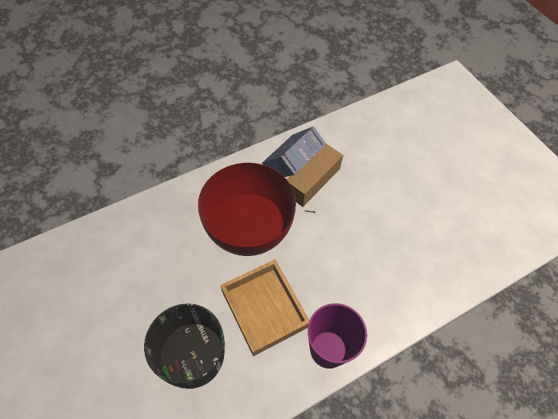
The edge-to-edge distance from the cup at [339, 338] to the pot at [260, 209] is 14.7 centimetres.
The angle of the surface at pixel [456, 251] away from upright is 90 degrees.
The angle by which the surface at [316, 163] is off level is 0 degrees.
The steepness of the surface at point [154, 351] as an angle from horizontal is 86 degrees.
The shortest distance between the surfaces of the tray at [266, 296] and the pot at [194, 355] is 3.2 centimetres.
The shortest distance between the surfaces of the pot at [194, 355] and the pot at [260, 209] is 11.5 centimetres.
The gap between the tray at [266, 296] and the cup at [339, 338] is 1.4 centimetres.
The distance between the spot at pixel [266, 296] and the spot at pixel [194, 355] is 15.8 centimetres.
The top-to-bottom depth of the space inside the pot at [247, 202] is 7.8 centimetres.
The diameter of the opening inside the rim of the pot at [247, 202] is 17.2 centimetres.
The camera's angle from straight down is 30 degrees.
